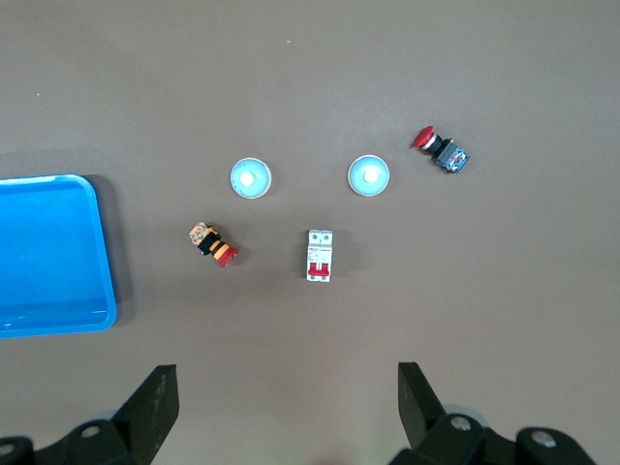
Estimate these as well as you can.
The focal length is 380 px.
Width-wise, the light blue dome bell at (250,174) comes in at 60 mm.
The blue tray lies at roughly 647 mm from the camera.
